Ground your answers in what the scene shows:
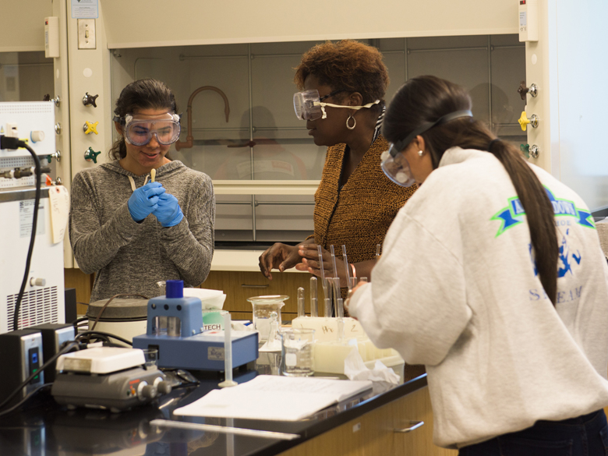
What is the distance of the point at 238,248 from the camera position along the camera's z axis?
12.6 ft

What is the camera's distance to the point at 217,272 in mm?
3637

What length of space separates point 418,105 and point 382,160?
187 mm

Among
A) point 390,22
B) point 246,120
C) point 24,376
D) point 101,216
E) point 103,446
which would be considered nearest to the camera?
point 103,446

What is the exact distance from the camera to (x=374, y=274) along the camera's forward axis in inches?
49.8

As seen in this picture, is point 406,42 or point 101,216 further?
point 406,42

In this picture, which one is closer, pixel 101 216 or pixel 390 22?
pixel 101 216

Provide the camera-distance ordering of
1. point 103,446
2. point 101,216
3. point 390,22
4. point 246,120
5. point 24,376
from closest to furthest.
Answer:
point 103,446 < point 24,376 < point 101,216 < point 390,22 < point 246,120

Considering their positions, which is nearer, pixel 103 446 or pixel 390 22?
pixel 103 446

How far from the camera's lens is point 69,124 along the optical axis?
11.7 feet

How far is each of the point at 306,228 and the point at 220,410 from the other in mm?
2775

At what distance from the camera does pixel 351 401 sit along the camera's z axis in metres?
1.36

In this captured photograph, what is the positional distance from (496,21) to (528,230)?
7.50ft

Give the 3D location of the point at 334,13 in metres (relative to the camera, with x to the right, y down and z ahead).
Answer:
(0.13, -0.94, 3.48)

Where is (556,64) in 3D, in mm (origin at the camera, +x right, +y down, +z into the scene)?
(933, -606, 2961)

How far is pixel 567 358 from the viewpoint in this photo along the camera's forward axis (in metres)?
1.23

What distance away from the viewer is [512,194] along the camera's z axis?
48.3 inches

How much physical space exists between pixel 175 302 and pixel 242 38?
91.1 inches

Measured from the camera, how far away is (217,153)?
13.6 feet

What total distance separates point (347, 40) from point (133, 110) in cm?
63

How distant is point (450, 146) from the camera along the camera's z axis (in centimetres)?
135

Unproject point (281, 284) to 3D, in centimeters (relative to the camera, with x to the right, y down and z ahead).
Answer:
(-10, 25, 353)

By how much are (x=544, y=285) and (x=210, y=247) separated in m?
1.22
